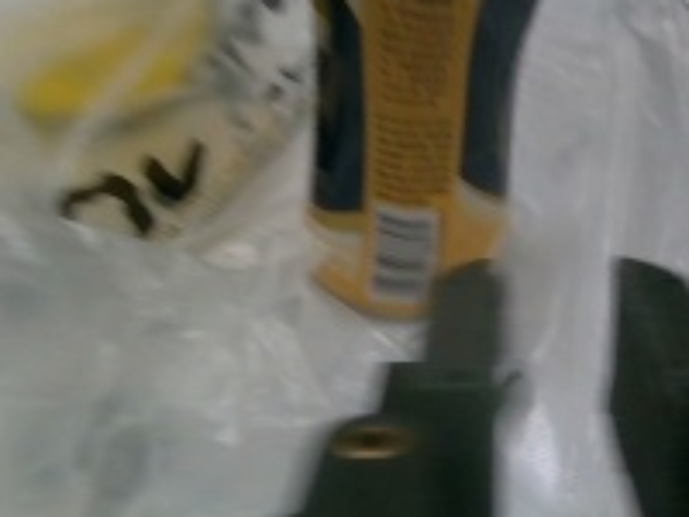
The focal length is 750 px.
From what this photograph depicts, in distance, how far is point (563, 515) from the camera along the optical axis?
170 mm

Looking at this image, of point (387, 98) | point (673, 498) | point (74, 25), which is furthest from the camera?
point (74, 25)

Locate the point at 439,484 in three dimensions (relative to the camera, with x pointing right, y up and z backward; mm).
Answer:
(9, -22, -72)

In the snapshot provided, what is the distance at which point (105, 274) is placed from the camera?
21.9 cm

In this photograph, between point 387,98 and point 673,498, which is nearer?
point 673,498

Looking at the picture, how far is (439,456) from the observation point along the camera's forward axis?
0.075 metres

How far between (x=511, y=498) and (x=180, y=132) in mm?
142

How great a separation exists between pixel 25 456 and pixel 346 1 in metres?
0.124

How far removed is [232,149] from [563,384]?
0.406 ft

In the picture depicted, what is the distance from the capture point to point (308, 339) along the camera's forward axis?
204 mm

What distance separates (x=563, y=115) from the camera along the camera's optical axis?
280 mm

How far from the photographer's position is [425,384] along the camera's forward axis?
8.4 centimetres

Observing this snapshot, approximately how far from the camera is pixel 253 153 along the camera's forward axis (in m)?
0.247

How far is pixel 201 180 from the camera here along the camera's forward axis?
9.22 inches

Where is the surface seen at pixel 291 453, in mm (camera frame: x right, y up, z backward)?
(-12, -46, -181)

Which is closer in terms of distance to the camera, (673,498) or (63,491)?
(673,498)

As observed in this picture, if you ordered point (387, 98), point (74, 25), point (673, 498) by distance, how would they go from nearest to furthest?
1. point (673, 498)
2. point (387, 98)
3. point (74, 25)

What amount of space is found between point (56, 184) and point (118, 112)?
27 millimetres

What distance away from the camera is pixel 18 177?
233mm

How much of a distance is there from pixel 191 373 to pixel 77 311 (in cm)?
3.8

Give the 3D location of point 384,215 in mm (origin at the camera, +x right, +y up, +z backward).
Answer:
(11, 11, -188)

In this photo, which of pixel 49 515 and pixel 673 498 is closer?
pixel 673 498

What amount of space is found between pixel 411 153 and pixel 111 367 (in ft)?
0.304
